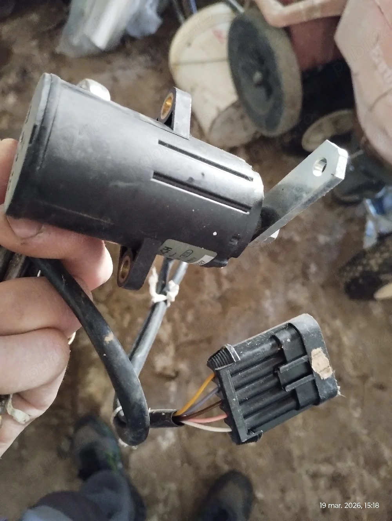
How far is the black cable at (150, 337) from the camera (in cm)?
25.6
